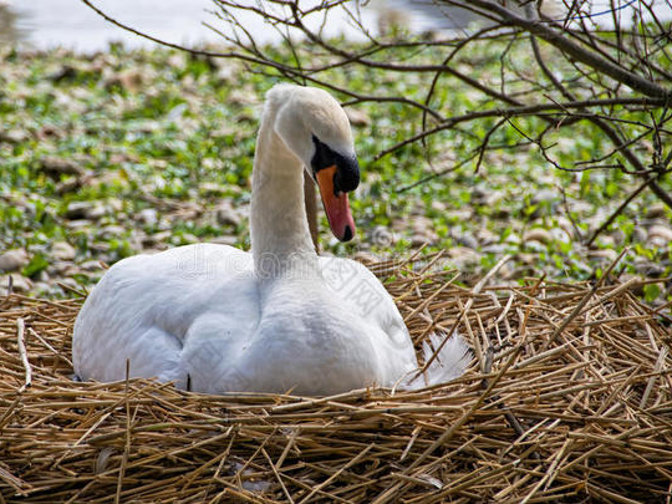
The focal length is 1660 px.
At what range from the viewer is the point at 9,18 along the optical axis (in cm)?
2952

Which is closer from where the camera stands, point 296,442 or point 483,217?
point 296,442

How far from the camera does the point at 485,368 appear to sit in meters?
6.44

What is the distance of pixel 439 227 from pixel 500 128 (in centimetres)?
388

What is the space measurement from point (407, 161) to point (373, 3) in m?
13.7

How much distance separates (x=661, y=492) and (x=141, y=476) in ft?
5.88

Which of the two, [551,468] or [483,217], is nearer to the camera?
[551,468]

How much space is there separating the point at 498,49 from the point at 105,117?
6.50 m

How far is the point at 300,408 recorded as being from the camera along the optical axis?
6015 millimetres

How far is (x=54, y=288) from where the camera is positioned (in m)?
10.9

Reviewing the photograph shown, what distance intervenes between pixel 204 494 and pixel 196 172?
9382 mm

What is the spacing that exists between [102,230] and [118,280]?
4.98m

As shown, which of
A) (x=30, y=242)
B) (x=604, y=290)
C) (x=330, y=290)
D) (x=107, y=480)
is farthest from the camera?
(x=30, y=242)

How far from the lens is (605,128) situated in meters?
8.48

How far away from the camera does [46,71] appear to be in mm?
21207

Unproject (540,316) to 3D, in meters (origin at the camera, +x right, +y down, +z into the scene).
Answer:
(0.98, 0.31, 8.00)

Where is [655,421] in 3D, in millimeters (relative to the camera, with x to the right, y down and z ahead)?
(1186, 629, 6197)

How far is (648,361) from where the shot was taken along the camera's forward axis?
24.1 feet

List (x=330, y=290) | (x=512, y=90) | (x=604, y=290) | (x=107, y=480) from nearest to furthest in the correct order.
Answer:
1. (x=107, y=480)
2. (x=330, y=290)
3. (x=604, y=290)
4. (x=512, y=90)

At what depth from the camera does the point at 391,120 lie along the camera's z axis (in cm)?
1716

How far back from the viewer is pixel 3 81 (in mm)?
19752

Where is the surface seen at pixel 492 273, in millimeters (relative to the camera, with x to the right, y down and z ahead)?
(839, 114, 8952)

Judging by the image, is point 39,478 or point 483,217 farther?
point 483,217
